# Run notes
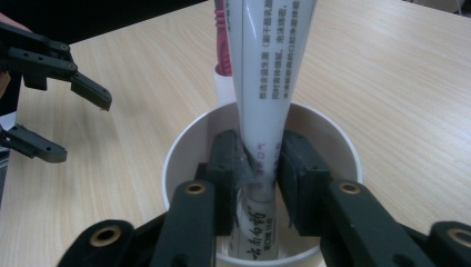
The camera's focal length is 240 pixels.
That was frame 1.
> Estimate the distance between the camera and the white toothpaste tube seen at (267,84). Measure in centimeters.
7.0
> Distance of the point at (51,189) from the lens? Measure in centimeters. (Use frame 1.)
22.0
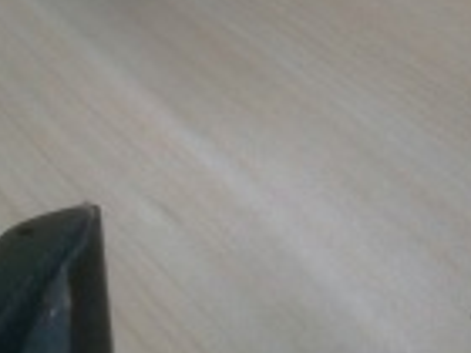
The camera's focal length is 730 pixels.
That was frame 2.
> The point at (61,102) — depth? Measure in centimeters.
18.2
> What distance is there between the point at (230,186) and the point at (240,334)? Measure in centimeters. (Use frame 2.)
3.4
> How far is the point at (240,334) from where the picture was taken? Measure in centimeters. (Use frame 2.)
14.2
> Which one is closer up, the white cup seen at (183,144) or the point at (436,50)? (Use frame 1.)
white cup seen at (183,144)
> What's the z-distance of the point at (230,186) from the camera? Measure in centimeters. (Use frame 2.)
16.1
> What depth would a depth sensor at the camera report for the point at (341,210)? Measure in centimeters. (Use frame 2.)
15.3
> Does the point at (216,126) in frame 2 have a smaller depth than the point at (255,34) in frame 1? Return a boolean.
false
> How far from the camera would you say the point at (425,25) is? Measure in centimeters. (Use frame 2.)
17.6
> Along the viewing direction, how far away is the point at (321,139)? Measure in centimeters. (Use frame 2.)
16.3
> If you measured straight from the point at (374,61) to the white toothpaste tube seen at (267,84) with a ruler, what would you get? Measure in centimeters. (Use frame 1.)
28.3
